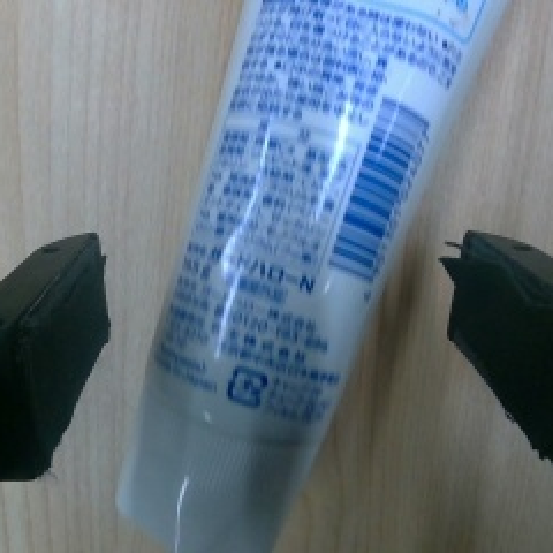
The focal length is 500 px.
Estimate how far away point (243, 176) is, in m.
0.092
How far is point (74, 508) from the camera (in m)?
0.140
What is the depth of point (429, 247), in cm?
11.9
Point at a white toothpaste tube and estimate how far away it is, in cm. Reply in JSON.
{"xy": [353, 70], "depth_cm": 8.9}
